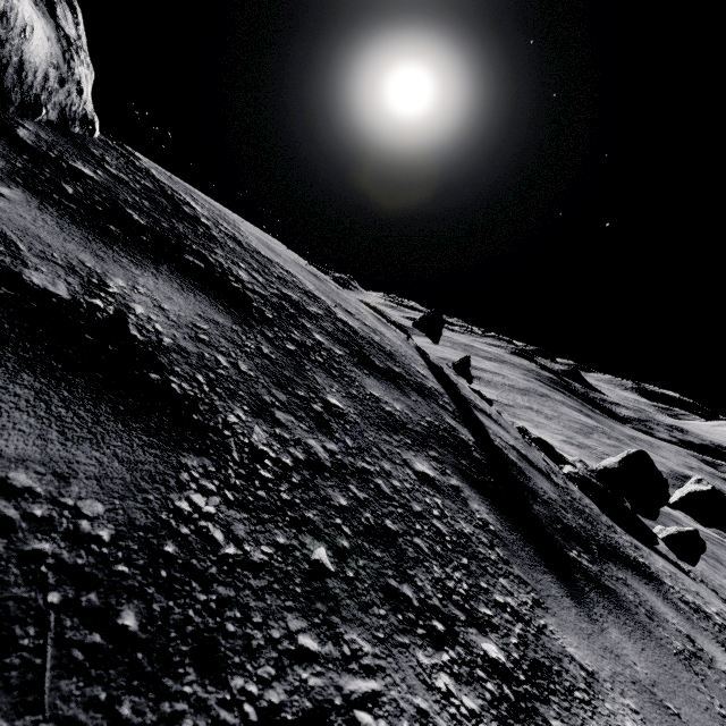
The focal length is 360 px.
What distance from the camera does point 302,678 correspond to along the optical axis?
2.37 feet

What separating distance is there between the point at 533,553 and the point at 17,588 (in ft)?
7.33

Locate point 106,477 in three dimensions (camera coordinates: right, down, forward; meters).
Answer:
(-0.55, 0.24, 0.78)

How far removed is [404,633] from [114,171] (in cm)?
291

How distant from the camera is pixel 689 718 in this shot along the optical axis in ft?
4.98

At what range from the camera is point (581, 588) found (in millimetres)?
2041

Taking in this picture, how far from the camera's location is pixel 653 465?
376cm

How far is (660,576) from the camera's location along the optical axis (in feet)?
11.7

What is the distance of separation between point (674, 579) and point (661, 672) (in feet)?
9.73

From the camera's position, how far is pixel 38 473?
2.28 ft

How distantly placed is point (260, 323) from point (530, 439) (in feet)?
22.4

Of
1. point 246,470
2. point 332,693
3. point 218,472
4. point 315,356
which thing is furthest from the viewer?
point 315,356

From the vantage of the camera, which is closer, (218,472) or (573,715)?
(218,472)

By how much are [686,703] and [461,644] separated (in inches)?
56.8

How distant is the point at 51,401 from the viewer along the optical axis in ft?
2.72

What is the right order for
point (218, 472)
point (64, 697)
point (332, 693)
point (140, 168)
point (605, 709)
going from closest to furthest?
point (64, 697), point (332, 693), point (218, 472), point (605, 709), point (140, 168)

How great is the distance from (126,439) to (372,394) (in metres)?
1.57

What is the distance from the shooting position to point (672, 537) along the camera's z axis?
6.14 m

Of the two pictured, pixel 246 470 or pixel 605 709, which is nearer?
pixel 246 470

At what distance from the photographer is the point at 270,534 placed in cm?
94

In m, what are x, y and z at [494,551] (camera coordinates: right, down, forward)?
(0.62, 0.90, 1.73)

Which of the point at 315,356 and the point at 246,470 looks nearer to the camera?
the point at 246,470

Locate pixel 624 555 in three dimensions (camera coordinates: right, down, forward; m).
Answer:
(2.45, 1.81, 3.41)
